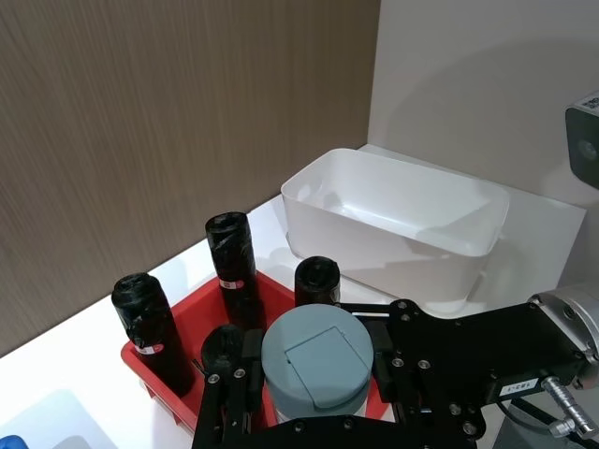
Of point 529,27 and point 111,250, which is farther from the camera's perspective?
point 529,27

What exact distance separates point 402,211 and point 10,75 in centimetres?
56.2

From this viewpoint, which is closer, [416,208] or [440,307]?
[440,307]

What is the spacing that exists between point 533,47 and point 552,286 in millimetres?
413

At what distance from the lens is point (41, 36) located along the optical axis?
366mm

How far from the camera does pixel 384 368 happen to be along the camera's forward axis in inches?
6.27

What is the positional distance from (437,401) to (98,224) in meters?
0.472

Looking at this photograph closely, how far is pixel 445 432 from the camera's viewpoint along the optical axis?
13.1 cm

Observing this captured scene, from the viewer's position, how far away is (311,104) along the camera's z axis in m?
0.719

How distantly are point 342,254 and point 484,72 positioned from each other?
475mm

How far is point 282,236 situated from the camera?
2.104 feet

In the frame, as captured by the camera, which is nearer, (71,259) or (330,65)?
(71,259)

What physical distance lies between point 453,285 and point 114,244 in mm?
452

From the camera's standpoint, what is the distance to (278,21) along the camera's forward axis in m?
0.580

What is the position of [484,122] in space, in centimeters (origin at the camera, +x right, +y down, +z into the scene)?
(37.0, -19.7, 74.0)

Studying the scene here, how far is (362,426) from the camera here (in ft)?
0.432

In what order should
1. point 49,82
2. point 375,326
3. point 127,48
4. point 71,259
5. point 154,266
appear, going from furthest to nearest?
1. point 154,266
2. point 71,259
3. point 127,48
4. point 49,82
5. point 375,326

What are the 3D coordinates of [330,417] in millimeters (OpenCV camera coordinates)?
(11, 73, 135)

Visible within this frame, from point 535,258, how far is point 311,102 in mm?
477

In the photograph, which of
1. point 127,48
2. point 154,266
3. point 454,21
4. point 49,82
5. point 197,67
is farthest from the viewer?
point 454,21

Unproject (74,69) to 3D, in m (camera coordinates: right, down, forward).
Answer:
(-0.247, -0.163, 0.397)

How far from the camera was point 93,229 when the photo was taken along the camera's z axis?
480 mm

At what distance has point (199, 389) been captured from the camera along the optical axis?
40.9cm
